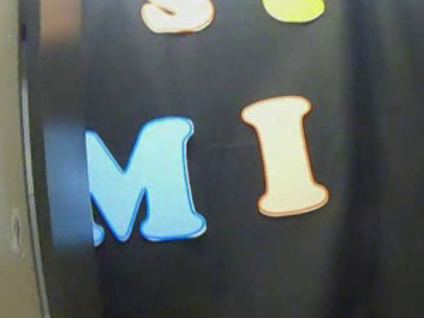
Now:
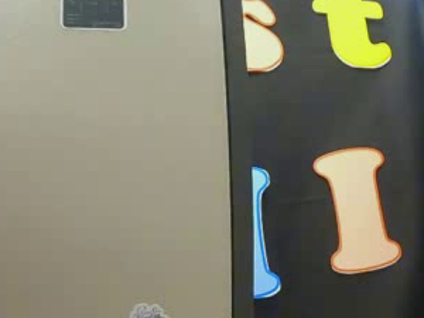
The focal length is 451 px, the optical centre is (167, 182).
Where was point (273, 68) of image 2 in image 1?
[203, 27]
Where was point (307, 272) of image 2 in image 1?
[234, 214]
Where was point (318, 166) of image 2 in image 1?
[246, 114]
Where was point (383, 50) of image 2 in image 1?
[316, 4]
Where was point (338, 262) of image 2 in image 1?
[265, 205]
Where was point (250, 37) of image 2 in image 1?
[179, 1]
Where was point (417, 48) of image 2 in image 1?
[354, 0]
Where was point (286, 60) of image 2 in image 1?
[216, 19]
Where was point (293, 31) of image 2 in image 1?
out of view
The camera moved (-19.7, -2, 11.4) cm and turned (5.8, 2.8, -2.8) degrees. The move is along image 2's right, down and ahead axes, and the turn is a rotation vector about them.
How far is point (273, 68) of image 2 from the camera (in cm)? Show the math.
Match in image 1: (203, 27)
Lens distortion: too large to triangulate
Estimated depth ≈ 100.9 cm
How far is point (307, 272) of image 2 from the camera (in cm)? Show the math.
Match in image 1: (234, 214)
Lens distortion: too large to triangulate
Estimated depth ≈ 87.4 cm
